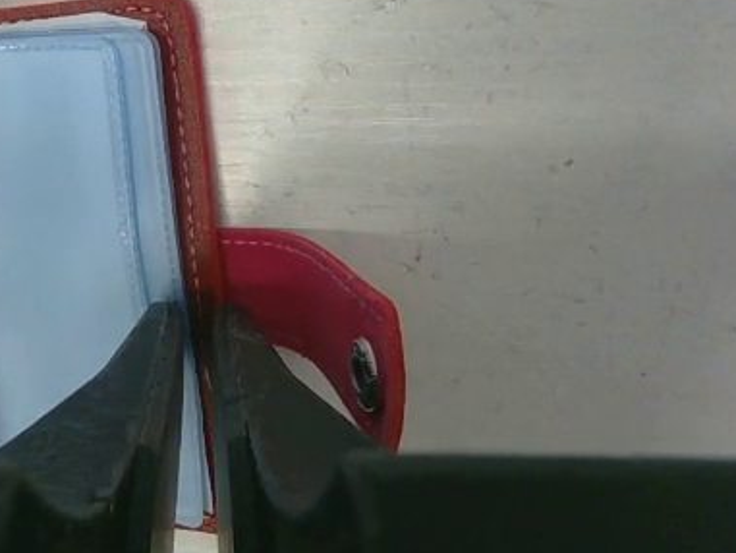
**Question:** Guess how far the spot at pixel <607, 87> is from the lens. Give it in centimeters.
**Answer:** 12.9 cm

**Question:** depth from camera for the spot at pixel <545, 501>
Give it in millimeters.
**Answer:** 35 mm

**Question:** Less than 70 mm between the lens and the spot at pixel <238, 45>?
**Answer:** no

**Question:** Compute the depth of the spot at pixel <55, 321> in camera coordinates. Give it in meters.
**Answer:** 0.146 m

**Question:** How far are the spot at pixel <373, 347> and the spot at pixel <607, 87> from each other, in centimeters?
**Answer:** 5.2 cm

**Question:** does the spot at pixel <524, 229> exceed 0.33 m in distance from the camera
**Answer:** no

